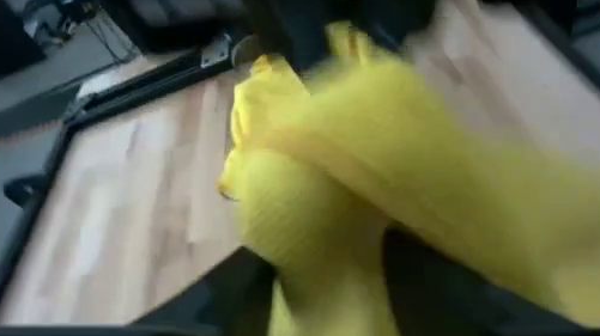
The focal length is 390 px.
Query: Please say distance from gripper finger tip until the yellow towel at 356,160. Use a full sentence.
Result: The yellow towel at 356,160 sits 31mm from the gripper's fingertips.
